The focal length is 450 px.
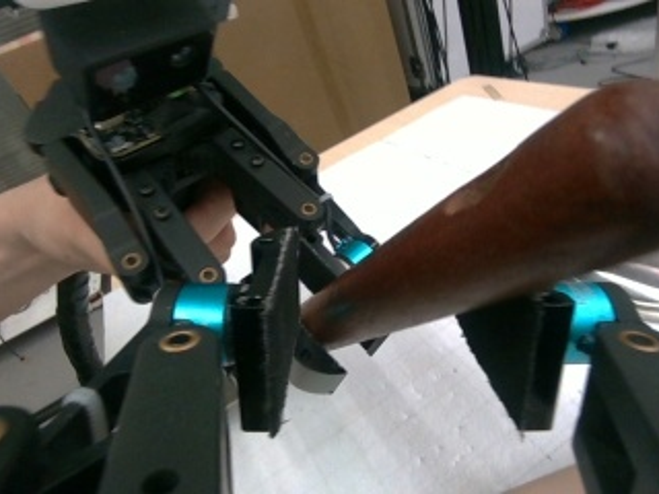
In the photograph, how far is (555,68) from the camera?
85.18 inches

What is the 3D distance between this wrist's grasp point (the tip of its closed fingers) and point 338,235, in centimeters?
5.1

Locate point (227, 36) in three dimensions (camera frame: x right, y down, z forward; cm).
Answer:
(-37.4, -77.6, 163.8)

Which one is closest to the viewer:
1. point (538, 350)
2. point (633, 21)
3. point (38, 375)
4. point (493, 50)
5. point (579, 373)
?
point (538, 350)

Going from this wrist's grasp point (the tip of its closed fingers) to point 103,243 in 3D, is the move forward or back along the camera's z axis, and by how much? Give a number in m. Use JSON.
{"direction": "forward", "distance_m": 0.019}

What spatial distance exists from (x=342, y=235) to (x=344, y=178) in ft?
1.178

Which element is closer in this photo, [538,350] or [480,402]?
[538,350]

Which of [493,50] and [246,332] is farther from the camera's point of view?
[493,50]

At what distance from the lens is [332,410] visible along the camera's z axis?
26.8cm

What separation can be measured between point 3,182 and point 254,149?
8.402ft

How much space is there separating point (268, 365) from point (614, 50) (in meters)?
2.608

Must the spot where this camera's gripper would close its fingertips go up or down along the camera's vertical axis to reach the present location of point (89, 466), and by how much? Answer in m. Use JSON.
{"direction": "down", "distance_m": 0.020}

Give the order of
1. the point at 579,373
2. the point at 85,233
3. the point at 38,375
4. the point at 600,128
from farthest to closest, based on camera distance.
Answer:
the point at 38,375, the point at 579,373, the point at 85,233, the point at 600,128

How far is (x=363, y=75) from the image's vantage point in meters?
1.896

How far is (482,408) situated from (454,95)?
1.693ft

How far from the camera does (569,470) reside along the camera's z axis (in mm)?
184

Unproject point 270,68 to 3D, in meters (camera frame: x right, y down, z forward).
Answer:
(-0.228, -0.693, 1.737)

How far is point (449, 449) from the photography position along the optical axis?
225mm

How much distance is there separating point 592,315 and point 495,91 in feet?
1.939

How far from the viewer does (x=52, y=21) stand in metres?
0.120

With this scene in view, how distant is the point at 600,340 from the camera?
70 millimetres

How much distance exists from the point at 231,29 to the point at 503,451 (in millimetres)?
1735

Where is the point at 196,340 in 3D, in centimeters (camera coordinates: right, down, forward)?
(-2.1, 1.5, 7.0)

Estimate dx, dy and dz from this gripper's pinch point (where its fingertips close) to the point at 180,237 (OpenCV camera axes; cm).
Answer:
(-5.6, -1.1, 2.6)

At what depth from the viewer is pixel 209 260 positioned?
137 millimetres

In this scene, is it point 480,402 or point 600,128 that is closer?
point 600,128

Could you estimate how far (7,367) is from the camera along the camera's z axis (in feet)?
5.455
